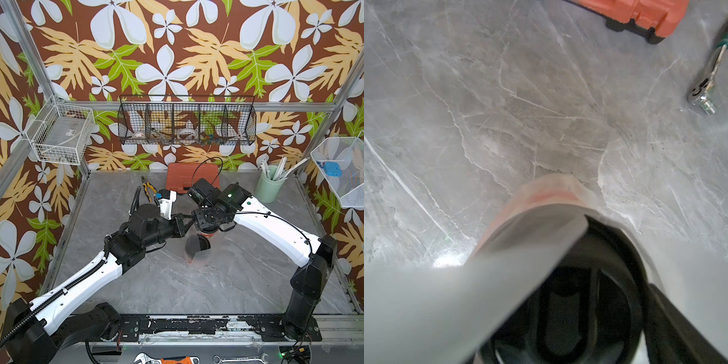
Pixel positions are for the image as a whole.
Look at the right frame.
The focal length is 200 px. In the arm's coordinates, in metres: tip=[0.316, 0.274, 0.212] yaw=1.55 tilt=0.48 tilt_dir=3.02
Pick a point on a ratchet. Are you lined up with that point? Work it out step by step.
Ratchet: pixel (708, 87)
Spot straight below the gripper: (550, 221)
Error right in the image ~ 0.218 m
Error up in the image ~ 0.179 m
Image right, in the arm's axes = (cos(yaw), sin(yaw)) = (cos(1.55), sin(1.55)) = (0.021, 1.000)
Image up, in the arm's axes = (-sin(yaw), cos(yaw)) = (-1.000, 0.021)
Move = error right * image right + error up * image up = 0.218 * (0.021, 1.000) + 0.179 * (-1.000, 0.021) = (-0.174, 0.222) m
Goal = tip + move = (0.316, 0.274) + (-0.174, 0.222) = (0.142, 0.496) m
Length of the move = sqrt((-0.174)**2 + 0.222**2) = 0.282 m
Lined up (within 0.02 m)? 0.282 >= 0.02, so no
